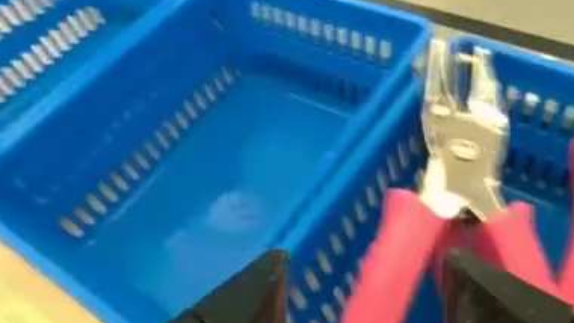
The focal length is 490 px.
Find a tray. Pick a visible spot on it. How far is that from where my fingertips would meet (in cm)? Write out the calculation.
Where the fingertips would meet: pixel (364, 268), depth ≈ 10.9 cm
Tray: pixel (133, 136), depth ≈ 21.7 cm
Ahead = object depth - fingertip depth = 21.7 - 10.9 = 10.8 cm
Right of the fingertips ≈ -9.2 cm
Down from the fingertips ≈ -4.0 cm
Distance = √(ahead² + right² + down²) = √(10.8² + (-9.2)² + (-4.0)²) = 14.7 cm
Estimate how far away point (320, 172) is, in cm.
15.1
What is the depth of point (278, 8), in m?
0.22
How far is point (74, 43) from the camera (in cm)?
29.5
